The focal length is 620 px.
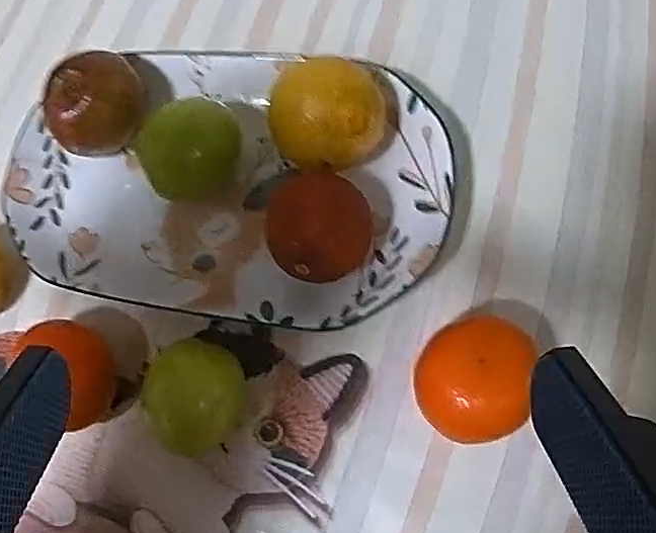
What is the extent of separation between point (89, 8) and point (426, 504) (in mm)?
416

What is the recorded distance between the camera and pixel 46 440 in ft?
0.34

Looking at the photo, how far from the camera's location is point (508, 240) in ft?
1.12

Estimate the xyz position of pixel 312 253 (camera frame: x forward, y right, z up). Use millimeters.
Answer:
(300, -7, 6)

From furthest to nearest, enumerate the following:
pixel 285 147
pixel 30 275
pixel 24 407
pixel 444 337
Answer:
pixel 30 275 → pixel 285 147 → pixel 444 337 → pixel 24 407

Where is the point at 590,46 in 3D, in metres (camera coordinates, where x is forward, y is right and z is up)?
(0.361, 0.172, 0.137)

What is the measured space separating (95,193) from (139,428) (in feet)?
0.49

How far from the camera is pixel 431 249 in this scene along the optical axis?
12.52 inches

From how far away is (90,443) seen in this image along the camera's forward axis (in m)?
0.35

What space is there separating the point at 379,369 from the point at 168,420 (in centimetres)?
11.4

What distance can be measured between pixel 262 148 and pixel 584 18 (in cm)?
22.9

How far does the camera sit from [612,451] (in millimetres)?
84

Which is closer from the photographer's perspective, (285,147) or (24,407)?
(24,407)

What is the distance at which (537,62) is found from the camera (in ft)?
1.19

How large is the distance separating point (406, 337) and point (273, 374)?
0.246 feet

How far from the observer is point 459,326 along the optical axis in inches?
11.66

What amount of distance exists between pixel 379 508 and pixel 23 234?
0.866 feet

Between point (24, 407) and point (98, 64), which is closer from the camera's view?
point (24, 407)

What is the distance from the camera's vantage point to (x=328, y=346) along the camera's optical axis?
0.34 m

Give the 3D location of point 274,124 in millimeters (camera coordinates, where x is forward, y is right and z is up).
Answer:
(318, -27, 73)

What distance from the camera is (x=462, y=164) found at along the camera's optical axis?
0.35m

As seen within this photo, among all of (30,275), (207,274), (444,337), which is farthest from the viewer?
(30,275)

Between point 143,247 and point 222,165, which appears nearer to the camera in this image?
point 222,165
